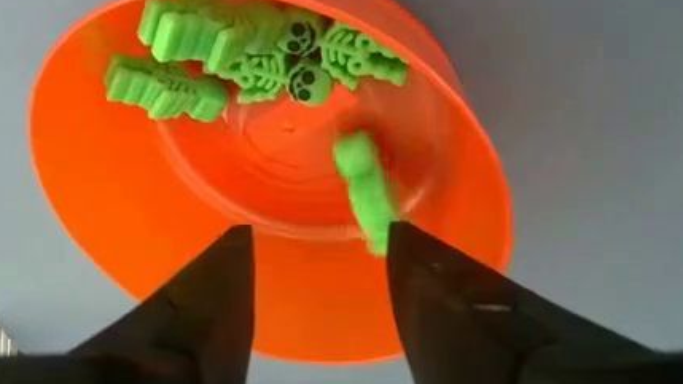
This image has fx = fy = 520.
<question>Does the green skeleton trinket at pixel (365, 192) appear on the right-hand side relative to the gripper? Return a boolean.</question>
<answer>True</answer>
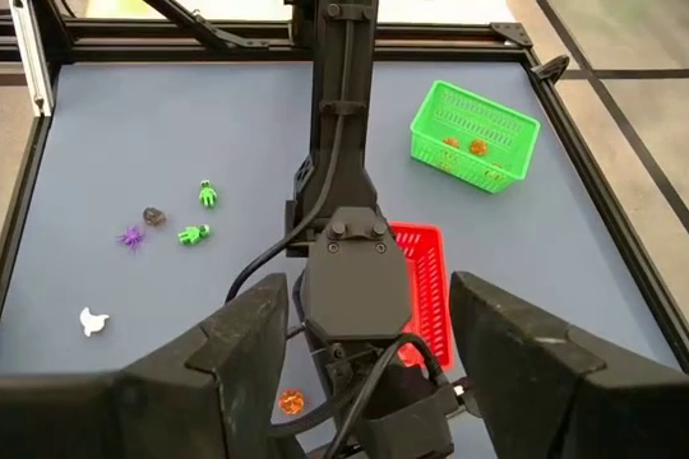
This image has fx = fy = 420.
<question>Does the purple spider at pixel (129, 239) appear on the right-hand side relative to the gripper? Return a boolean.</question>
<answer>False</answer>
